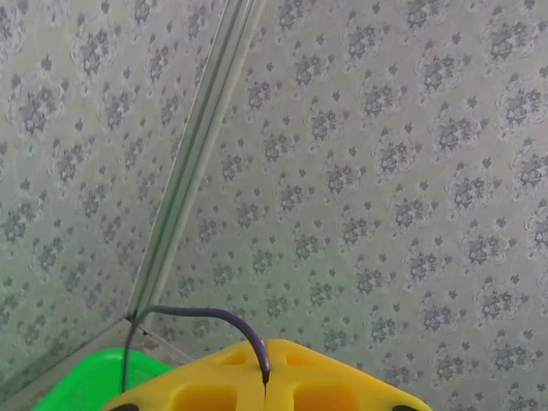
Calculate the distance from the spot at pixel (305, 286) to the spot at pixel (244, 260). Report lengths in inches.

4.7 in.

How far back from the lens is the spot at pixel (305, 286) (inches)?

27.7 in.

how much further is the spot at pixel (265, 117) than the spot at pixel (324, 371) from the cam
Report lengths in inches.

23.1 in.

depth from camera for the spot at pixel (461, 388)
Report lengths in inches.

25.6 in.

The spot at pixel (461, 388) and the spot at pixel (493, 169): distance (inches)?

13.9 in.

What's farther from the viewpoint: the spot at pixel (244, 260) or the spot at pixel (493, 169)?

The spot at pixel (244, 260).

From this vantage point, how far off is the spot at pixel (280, 145) (inches)?

26.1 in.

